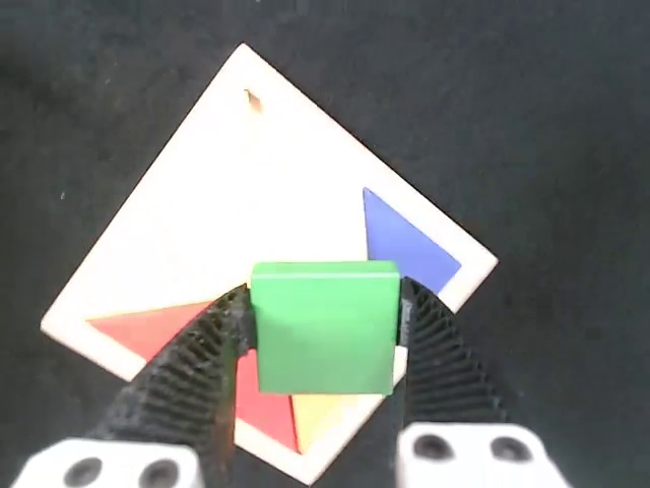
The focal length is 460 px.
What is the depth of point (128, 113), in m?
0.155
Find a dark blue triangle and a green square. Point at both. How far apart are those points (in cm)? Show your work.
Dark blue triangle: pixel (404, 238), depth ≈ 17.4 cm
Green square: pixel (325, 330), depth ≈ 12.8 cm
Gap in the image plane ≈ 4.0 cm
Depth gap = 17.4 - 12.8 = 4.6 cm
Straight-line distance = √(gap in the image plane² + depth gap²) = √(4.0² + 4.6²) = 6.1 cm
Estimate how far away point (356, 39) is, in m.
0.160
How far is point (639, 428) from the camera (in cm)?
21.4
